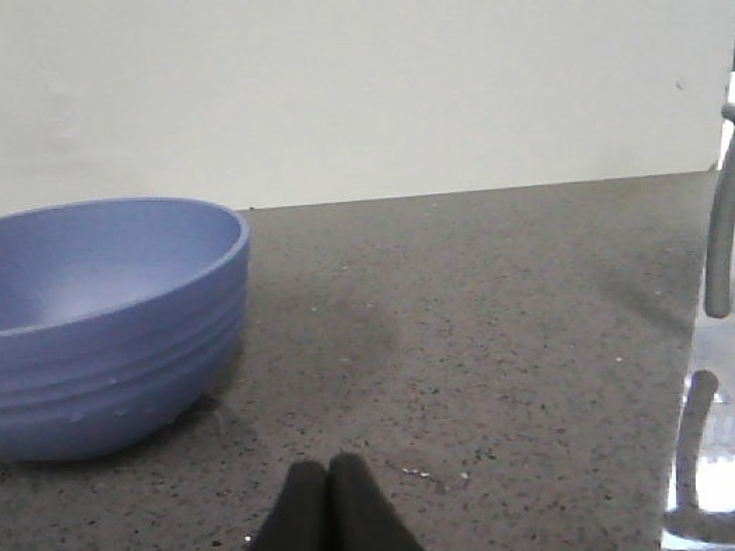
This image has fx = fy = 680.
what depth is the light blue bowl located at (62, 330) at
~19.8 centimeters
What's the lateral misalignment of the light blue bowl located at (62, 330) relative to the jaws?
left by 7.7 centimeters
